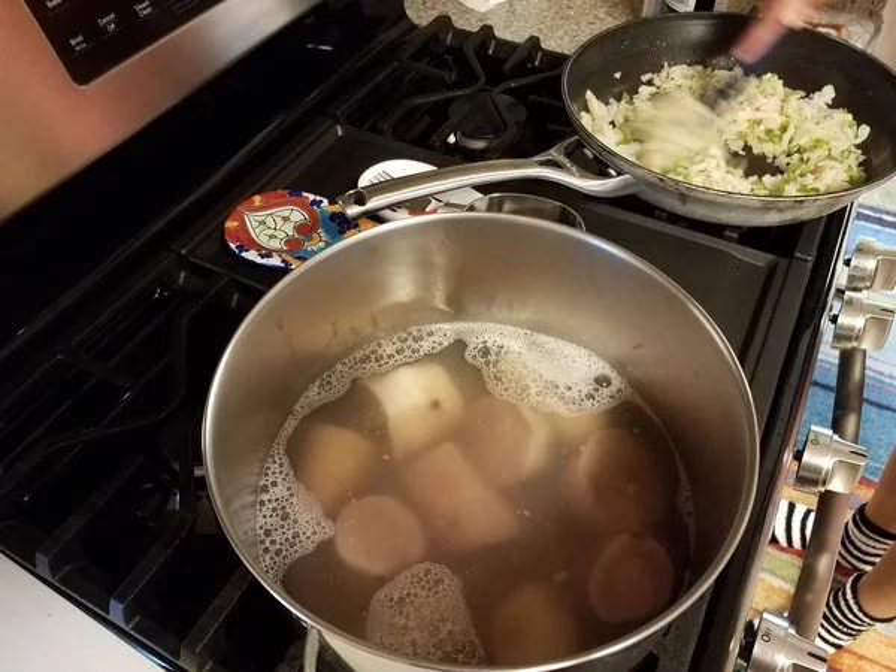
The direct distance between point <505, 61> and the striped sock at <845, 617> works out to 0.591 metres.
The distance between the lens and the decorative pot holder is 0.839 metres.
Looking at the striped sock at <845, 617> and point <648, 487>, the one further back is the striped sock at <845, 617>.
A string stretched from point <666, 24> to the decorative pot holder at <287, 227> would measure 0.393 metres.
